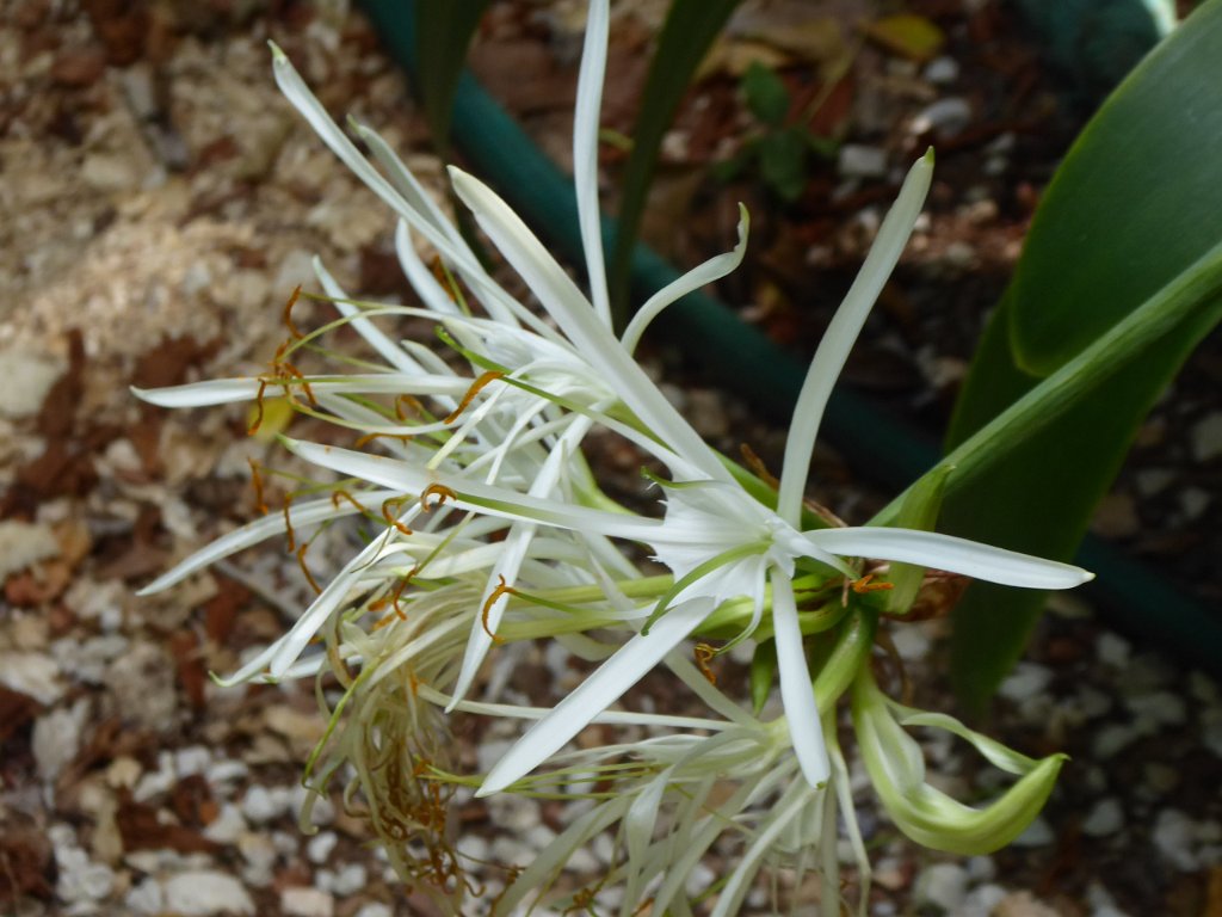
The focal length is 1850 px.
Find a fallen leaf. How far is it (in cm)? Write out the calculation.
Location: (907, 36)
Endpoints: (864, 28), (945, 43)
Size in the image = sqrt((945 - 864)^2 + (43 - 28)^2) = 82 px
Real size: about 3.3 cm
Depth = focal length * real size / size in the image = 1850 * 3.3 / 82 = 74.5 cm
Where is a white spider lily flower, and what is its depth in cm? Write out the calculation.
Location: (733, 516)
Endpoints: (485, 189), (812, 785)
Size in the image = sqrt((812 - 485)^2 + (785 - 189)^2) = 680 px
Real size: about 14.5 cm
Depth = focal length * real size / size in the image = 1850 * 14.5 / 680 = 39.4 cm
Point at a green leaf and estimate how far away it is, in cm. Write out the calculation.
Location: (783, 162)
Endpoints: (778, 131), (790, 202)
Size in the image = sqrt((790 - 778)^2 + (202 - 131)^2) = 72 px
Real size: about 2.7 cm
Depth = focal length * real size / size in the image = 1850 * 2.7 / 72 = 69.4 cm
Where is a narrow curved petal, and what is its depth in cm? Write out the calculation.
Location: (846, 334)
Endpoints: (776, 510), (930, 151)
Size in the image = sqrt((930 - 776)^2 + (510 - 151)^2) = 391 px
Real size: about 8.2 cm
Depth = focal length * real size / size in the image = 1850 * 8.2 / 391 = 38.8 cm
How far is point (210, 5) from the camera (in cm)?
78.5
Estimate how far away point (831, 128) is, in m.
0.720
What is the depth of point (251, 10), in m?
0.791
